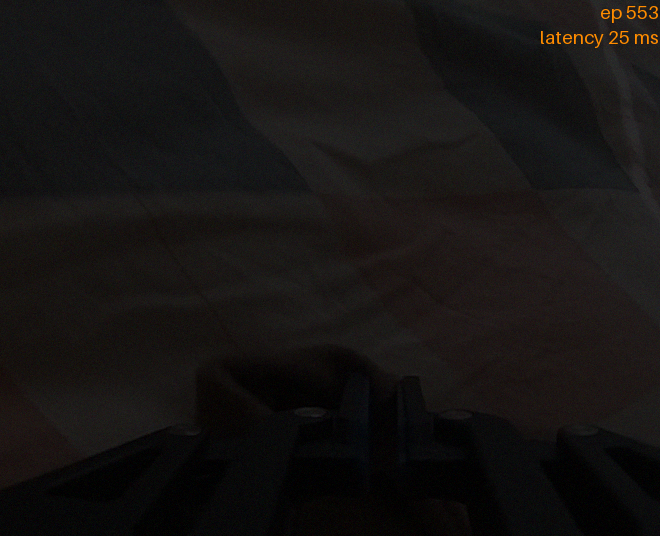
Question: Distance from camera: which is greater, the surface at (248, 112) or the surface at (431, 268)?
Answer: The surface at (431, 268)

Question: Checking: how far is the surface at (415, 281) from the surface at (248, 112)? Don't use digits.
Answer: Four inches

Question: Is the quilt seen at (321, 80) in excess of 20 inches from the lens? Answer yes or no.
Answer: No

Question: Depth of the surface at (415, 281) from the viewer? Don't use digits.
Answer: Nine inches

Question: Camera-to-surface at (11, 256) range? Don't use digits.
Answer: Five inches

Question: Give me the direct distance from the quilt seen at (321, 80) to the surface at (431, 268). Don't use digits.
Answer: Four inches

